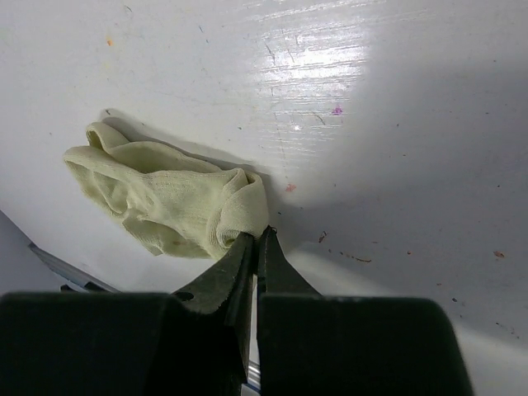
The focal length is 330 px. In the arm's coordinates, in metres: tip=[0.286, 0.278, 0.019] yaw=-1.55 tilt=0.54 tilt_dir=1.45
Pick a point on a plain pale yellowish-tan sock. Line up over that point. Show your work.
Plain pale yellowish-tan sock: pixel (184, 206)
Spot straight below the gripper: (268, 224)
Offset right in the picture ≈ -0.040 m
Offset up in the picture ≈ 0.004 m
Picture right, in the arm's axes = (cos(yaw), sin(yaw)) = (cos(-1.55), sin(-1.55)) = (0.021, -1.000)
Picture up, in the arm's axes = (-sin(yaw), cos(yaw)) = (1.000, 0.021)
Move = offset right × picture right + offset up × picture up = -0.040 × (0.021, -1.000) + 0.004 × (1.000, 0.021) = (0.003, 0.040) m
Goal = tip + move = (0.286, 0.278) + (0.003, 0.040) = (0.289, 0.318) m
Length of the move = √(0.003² + 0.040²) = 0.040 m
Lined up before the move (within 0.02 m)? 0.040 ≥ 0.02, so no
